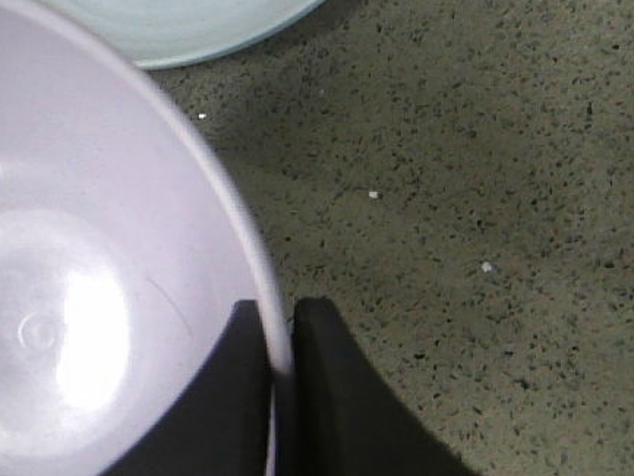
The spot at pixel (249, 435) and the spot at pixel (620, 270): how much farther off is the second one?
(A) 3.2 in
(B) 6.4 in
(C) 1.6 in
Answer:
(B)
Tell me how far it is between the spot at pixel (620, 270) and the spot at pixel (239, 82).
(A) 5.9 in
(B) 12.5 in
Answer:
(A)
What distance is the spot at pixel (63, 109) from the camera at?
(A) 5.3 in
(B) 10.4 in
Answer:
(A)
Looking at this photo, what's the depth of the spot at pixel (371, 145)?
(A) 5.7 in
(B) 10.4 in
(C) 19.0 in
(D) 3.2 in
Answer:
(B)
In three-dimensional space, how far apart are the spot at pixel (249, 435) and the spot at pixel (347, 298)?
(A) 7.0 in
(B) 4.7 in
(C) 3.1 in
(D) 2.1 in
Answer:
(A)
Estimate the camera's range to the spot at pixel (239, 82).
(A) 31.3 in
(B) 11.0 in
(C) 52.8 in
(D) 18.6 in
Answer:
(B)
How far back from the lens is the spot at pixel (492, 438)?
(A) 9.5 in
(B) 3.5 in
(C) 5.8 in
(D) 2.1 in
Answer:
(A)
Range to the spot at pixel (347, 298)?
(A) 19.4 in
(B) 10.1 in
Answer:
(B)
